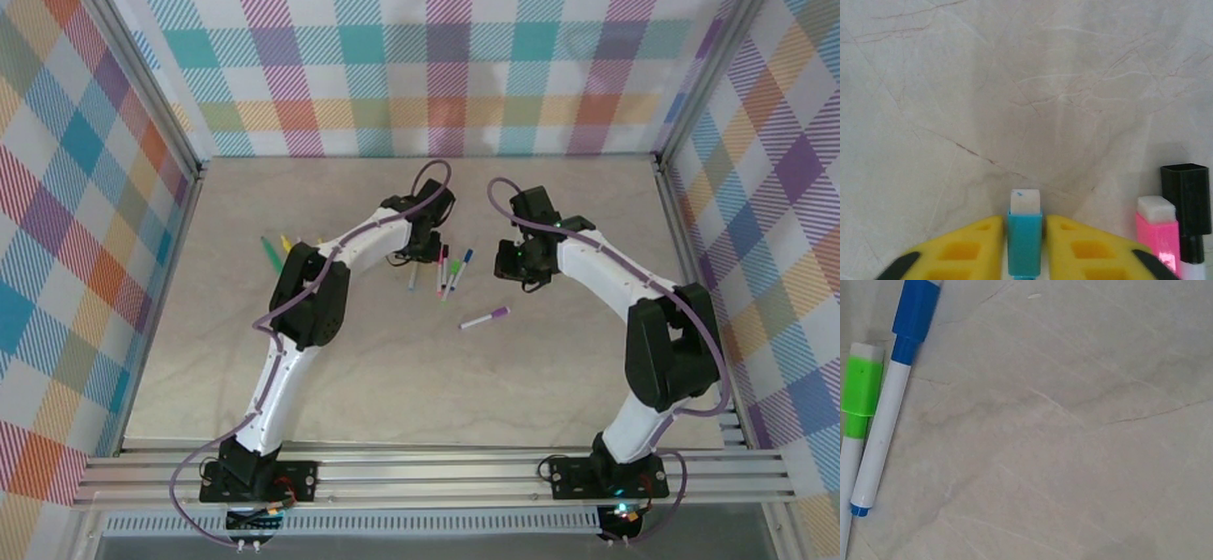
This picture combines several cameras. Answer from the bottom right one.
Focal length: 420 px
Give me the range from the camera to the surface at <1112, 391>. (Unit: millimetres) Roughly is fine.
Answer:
166 millimetres
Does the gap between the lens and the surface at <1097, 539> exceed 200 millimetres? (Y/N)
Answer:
N
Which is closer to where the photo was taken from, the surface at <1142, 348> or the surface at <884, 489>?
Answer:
the surface at <1142, 348>
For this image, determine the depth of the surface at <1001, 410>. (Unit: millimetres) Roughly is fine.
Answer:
178 millimetres
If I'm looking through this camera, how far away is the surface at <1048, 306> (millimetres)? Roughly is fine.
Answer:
173 millimetres
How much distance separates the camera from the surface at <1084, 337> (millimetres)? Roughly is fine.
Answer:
169 millimetres
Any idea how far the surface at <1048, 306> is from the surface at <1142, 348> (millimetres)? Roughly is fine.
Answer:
41 millimetres
